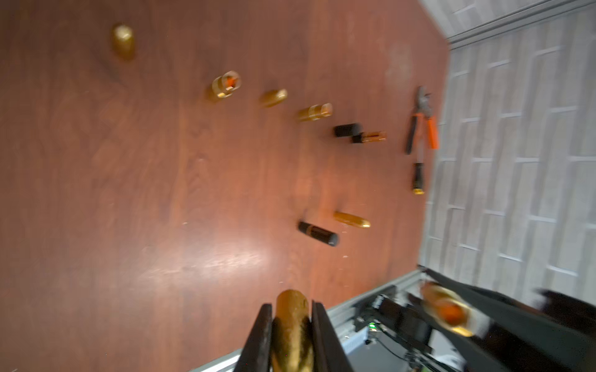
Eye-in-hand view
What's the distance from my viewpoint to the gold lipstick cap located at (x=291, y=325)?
7.8cm

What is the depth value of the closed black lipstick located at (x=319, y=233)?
33.4cm

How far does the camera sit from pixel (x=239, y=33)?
27.1cm

